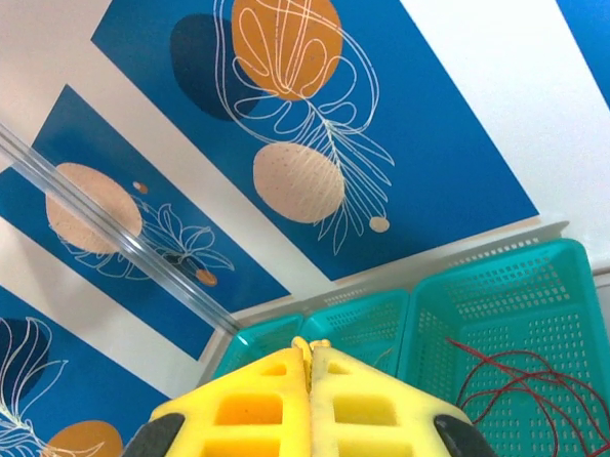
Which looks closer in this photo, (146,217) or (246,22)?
(246,22)

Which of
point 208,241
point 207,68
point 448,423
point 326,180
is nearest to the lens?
point 448,423

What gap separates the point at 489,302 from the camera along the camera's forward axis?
65.4cm

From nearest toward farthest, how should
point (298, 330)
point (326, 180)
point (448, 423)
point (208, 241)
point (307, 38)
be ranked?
1. point (448, 423)
2. point (307, 38)
3. point (326, 180)
4. point (298, 330)
5. point (208, 241)

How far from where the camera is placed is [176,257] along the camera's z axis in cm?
99.2

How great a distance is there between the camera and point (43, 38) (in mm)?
660

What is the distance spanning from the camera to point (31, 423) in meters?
0.76

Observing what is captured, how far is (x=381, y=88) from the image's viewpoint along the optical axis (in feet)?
1.75

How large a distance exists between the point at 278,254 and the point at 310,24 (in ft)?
1.54

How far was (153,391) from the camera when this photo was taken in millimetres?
927

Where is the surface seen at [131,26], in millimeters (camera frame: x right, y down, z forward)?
(-258, -301, 591)

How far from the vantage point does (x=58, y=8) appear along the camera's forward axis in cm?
61.1

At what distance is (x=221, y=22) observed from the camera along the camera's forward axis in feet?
1.78

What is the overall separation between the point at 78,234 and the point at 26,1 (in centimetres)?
48.5

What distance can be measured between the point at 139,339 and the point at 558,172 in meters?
0.90

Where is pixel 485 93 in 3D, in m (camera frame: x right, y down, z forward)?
(0.223, -0.166, 0.493)

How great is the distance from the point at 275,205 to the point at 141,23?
0.36 metres

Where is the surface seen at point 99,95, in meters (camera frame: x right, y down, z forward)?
(-0.365, -0.236, 0.709)

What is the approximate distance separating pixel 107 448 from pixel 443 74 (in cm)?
93.0

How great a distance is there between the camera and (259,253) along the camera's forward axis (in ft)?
2.85

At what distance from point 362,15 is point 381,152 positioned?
191mm

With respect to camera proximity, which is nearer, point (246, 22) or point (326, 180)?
point (246, 22)

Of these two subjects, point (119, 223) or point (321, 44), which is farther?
point (119, 223)
